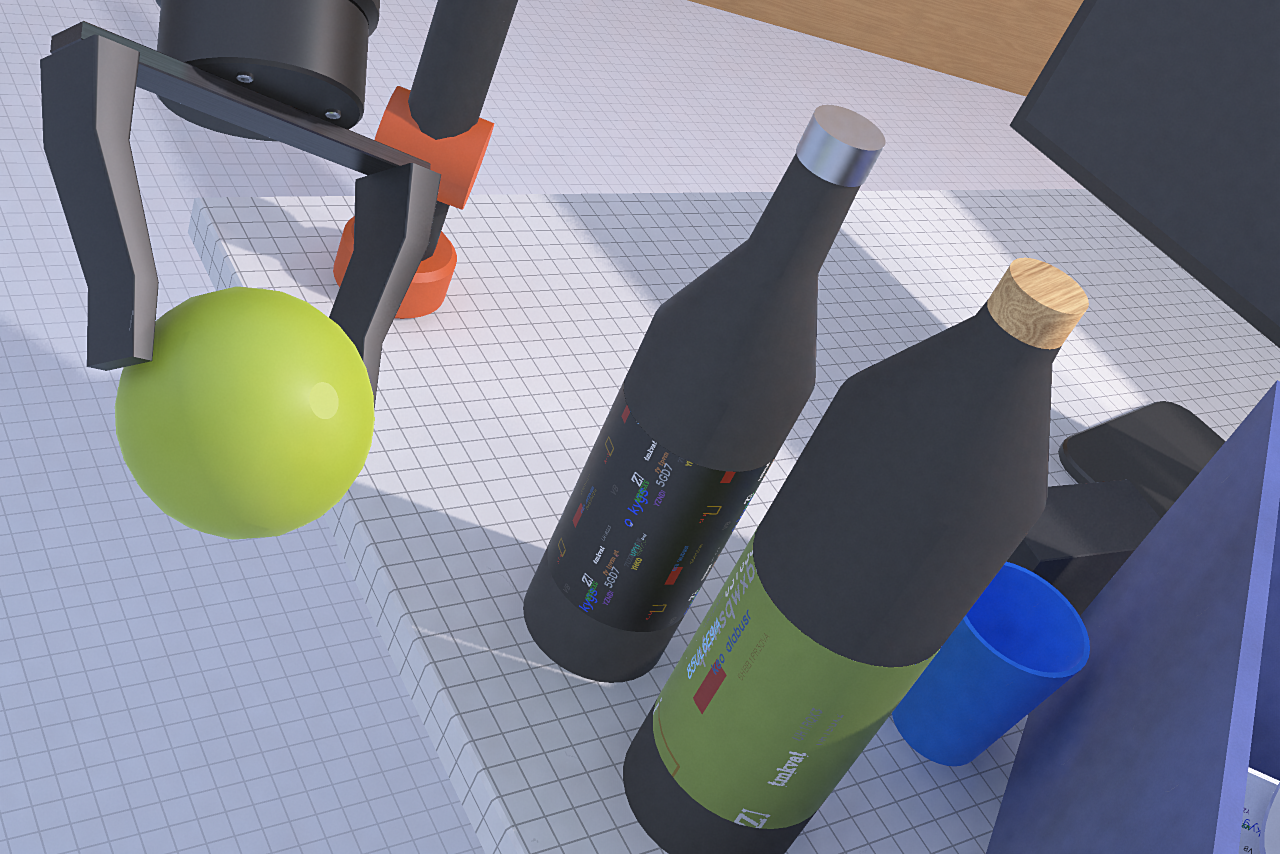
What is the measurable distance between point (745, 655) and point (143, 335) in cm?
28.2

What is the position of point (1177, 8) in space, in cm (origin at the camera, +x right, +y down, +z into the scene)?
(35.1, -27.3, 95.8)

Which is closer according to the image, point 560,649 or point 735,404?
point 735,404

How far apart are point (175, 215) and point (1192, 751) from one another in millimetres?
1615

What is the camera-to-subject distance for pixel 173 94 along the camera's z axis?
17.40 inches

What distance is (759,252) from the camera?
589 mm

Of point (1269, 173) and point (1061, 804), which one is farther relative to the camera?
point (1269, 173)

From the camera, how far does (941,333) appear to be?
0.530m

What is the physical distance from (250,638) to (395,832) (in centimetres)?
24.9

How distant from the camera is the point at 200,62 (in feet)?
1.425

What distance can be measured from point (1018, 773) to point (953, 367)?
12.82 inches

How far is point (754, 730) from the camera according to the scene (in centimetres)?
60.1

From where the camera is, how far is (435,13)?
2.538 feet

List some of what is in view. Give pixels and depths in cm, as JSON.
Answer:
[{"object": "bottle", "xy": [856, 575], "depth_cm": 54.1}]

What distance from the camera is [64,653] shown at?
136.1 cm

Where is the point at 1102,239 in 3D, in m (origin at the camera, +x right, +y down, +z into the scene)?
(0.408, -0.165, 1.296)

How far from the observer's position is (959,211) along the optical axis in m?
1.236

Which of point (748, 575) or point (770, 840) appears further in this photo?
point (770, 840)
